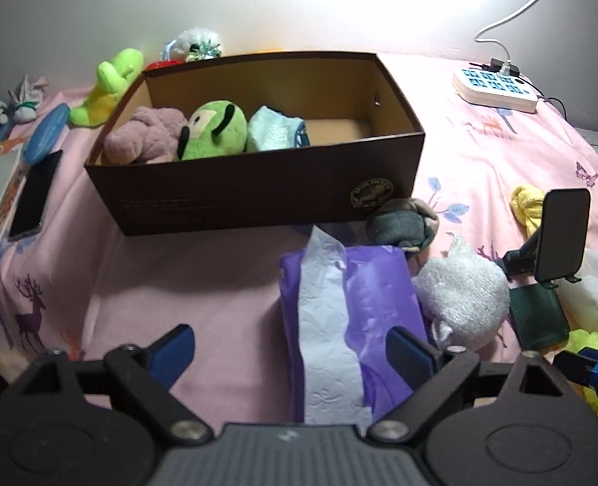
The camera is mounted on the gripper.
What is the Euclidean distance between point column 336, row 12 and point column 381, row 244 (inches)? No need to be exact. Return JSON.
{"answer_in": 21}
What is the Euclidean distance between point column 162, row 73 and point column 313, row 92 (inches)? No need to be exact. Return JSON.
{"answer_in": 8}
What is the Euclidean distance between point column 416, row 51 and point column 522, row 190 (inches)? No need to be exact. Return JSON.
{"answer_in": 18}
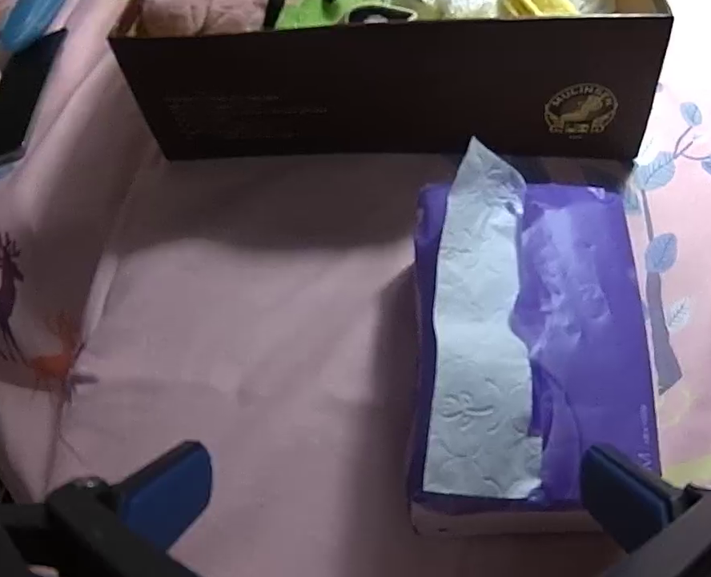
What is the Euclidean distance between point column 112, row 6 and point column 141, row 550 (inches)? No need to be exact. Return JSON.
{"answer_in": 25}
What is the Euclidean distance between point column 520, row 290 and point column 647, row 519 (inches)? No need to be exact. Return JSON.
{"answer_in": 6}
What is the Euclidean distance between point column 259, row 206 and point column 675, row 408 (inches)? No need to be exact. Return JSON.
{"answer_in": 11}
